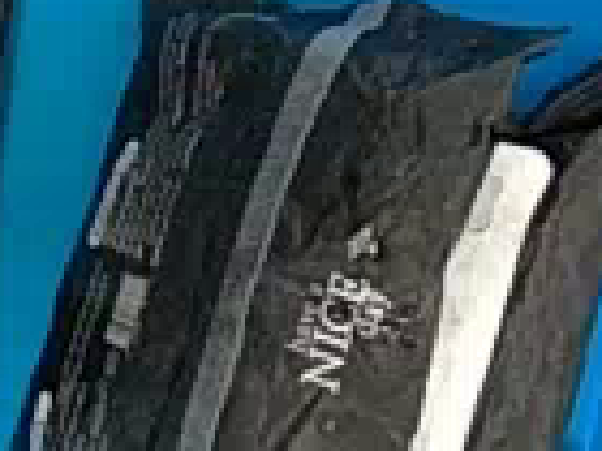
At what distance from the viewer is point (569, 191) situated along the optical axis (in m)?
0.183

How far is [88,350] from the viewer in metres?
0.195

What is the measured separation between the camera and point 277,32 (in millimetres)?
183

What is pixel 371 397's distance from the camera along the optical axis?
170 millimetres

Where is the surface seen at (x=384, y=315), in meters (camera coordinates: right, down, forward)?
(0.013, 0.015, 0.168)

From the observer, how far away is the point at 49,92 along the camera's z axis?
0.676 feet

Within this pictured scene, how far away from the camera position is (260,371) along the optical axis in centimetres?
16.9

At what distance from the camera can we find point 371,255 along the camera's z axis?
167mm

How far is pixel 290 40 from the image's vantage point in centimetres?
18.0

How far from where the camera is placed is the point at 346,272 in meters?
0.168
